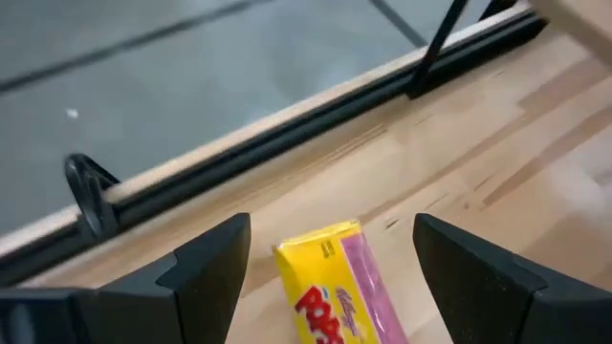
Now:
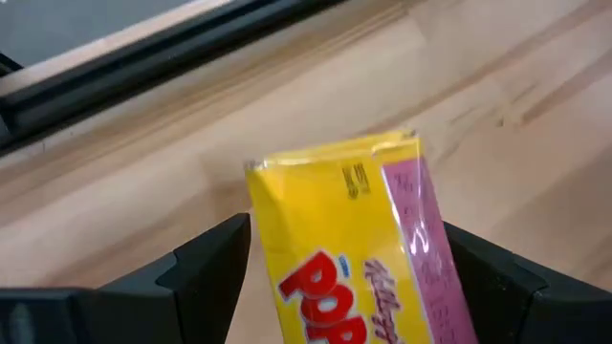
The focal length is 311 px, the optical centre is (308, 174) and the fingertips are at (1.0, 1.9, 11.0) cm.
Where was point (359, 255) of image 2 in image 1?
[332, 286]
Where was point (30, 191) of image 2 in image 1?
[120, 267]
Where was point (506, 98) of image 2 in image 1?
[469, 187]
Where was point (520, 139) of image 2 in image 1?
[484, 218]
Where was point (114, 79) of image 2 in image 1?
[182, 188]
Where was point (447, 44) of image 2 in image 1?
[419, 150]
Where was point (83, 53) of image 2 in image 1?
[163, 170]
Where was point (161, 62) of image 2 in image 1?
[213, 175]
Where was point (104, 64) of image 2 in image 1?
[177, 178]
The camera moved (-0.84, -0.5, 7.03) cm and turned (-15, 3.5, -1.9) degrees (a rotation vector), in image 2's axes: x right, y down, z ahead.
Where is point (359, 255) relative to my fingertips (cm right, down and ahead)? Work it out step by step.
Same point in image 1: (332, 286)
Lens distortion: small
Without the rotation = (332, 286) rotated by (15, -3.5, 1.9) degrees = (310, 200)
Shift in y = 200 - 255 = -55 px
Pixels from centre = 200 - 174 = 26 px
Depth = (focal length * move down - pixels from centre * move ahead) / shift = (311 * (-0.5) - 26 * 7.03) / (-55) = (-155.5 - 182.78) / (-55) = -338.28 / (-55) = 6.2 cm
Right of the camera = (x - centre x) * depth / focal length = (359 - 308) * 6.2 / 311 = 1.0 cm
Down from the camera = (y - centre y) * depth / focal length = (255 - 174) * 6.2 / 311 = 1.6 cm
Offset = (right, down, depth) - fingertips = (1.0, 1.6, 6.2) - (1.0, 1.9, 11.0) = (0.0, -0.3, -4.8) cm
Between the fingers? no
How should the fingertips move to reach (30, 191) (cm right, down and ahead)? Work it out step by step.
Same point in image 1: (120, 267)
Lens distortion: small
Without the rotation = (120, 267) rotated by (15, -3.5, 1.9) degrees = (100, 178)
Shift in x = 100 - 30 = 70 px
Pixels from centre = 100 - 308 = -208 px
Depth = (focal length * move right - pixels from centre * move ahead) / shift = (311 * (-0.84) - (-208) * 7.03) / 70 = (-261.24 - (-1462.24)) / 70 = 1201 / 70 = 17.2 cm
Right of the camera ~ -15.6 cm
Down from the camera ~ 0.9 cm
Offset = (right, down, depth) - fingertips = (-15.6, 0.9, 17.2) - (1.0, 1.9, 11.0) = (-16.6, -1.0, 6.2) cm
Between the fingers? no
